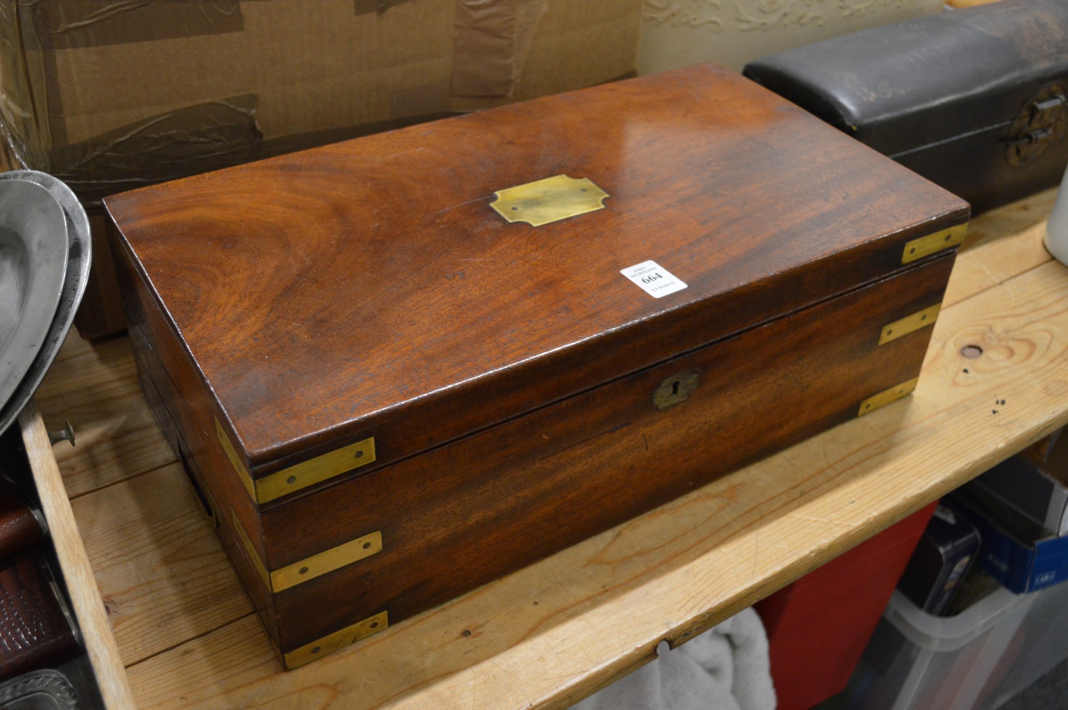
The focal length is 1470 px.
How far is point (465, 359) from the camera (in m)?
0.757
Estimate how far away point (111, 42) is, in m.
0.870
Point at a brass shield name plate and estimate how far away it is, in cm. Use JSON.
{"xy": [549, 200], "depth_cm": 86.9}
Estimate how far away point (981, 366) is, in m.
0.993
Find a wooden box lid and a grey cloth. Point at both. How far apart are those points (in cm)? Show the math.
Wooden box lid: pixel (491, 290), depth ≈ 80.1 cm
Grey cloth: pixel (698, 675), depth ≈ 95.2 cm
Gap in the image plane ≈ 27.7 cm
Depth gap = 95.2 - 80.1 = 15.1 cm
Total distance = √(gap in the image plane² + depth gap²) = √(27.7² + 15.1²) = 31.5 cm
